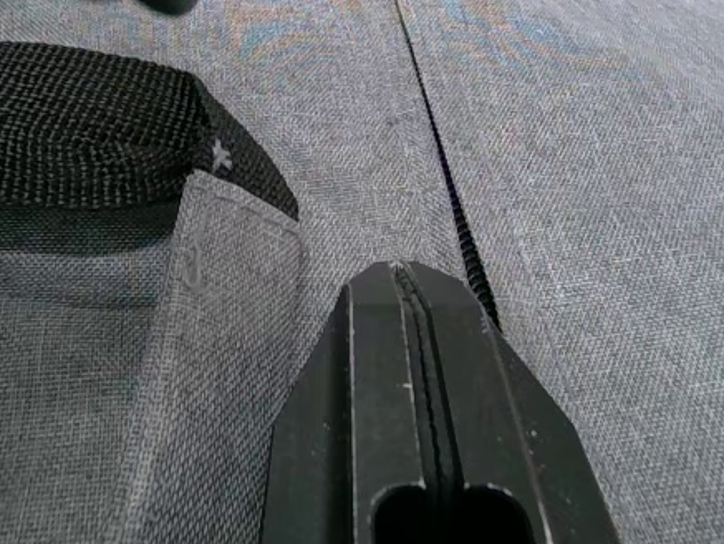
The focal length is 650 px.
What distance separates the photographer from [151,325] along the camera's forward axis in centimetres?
8.4

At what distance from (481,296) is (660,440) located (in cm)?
3.1

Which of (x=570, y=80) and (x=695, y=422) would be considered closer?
(x=695, y=422)

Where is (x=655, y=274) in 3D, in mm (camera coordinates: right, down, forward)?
(48, 0, 110)

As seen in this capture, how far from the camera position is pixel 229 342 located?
0.085 metres

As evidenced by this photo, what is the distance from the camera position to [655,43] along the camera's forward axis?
17.4 cm

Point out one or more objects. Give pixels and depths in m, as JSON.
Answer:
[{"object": "black zipper", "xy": [459, 219], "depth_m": 0.113}]

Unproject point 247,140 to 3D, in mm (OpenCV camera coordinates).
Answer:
(-20, -22, 108)

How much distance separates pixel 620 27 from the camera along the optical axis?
0.580ft

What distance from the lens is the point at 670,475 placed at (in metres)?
0.086

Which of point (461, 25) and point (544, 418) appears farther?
point (461, 25)

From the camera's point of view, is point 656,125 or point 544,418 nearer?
point 544,418

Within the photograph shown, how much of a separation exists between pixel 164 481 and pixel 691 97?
142 millimetres

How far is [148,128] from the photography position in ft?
0.329

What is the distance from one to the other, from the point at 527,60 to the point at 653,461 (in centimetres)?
9.4

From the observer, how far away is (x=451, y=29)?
0.151 meters

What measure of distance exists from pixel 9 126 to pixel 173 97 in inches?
1.01

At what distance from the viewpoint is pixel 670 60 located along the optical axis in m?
0.167
